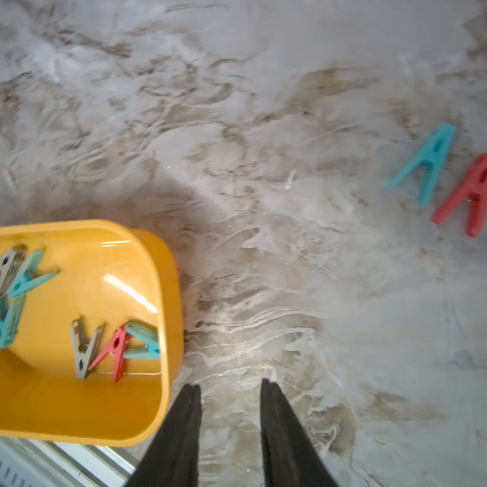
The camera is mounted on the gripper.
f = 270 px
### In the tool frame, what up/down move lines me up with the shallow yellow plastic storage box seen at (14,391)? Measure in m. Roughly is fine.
0.16 down

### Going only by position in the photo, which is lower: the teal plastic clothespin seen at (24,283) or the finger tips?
the finger tips

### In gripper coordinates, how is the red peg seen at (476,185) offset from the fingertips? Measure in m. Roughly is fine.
0.17 right, then 0.03 up, then 0.13 forward

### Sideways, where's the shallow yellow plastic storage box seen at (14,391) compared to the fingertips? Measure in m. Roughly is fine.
0.22 left

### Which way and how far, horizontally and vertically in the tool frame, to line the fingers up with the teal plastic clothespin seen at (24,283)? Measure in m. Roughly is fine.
0.21 left, then 0.07 down

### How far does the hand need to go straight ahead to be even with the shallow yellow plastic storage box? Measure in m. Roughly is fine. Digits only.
0.12

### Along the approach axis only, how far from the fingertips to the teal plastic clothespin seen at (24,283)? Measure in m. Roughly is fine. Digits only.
0.16

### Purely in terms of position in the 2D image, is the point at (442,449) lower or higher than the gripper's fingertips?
lower

